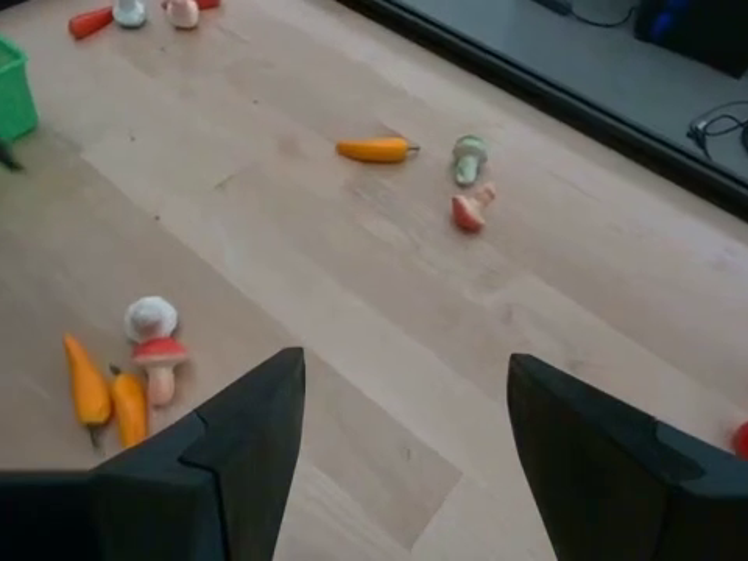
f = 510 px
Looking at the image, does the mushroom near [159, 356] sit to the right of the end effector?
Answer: No
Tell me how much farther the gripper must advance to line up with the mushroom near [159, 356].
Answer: Roughly 140 mm.
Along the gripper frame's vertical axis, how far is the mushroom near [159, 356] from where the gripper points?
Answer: 74 mm down.
